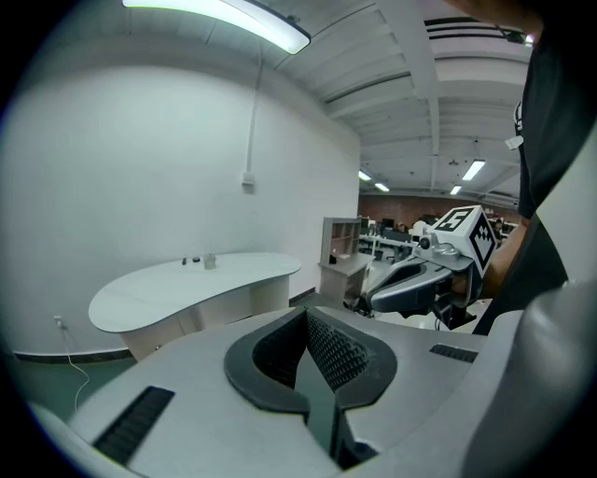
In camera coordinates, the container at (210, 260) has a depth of 74 centimetres.
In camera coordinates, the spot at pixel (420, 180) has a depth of 377 centimetres.
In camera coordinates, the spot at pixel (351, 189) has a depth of 216 centimetres.
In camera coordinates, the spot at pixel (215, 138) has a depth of 80 centimetres.
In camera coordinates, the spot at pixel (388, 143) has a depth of 215 centimetres.
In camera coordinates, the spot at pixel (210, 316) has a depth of 98 centimetres.
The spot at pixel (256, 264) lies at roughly 88 centimetres from the camera.
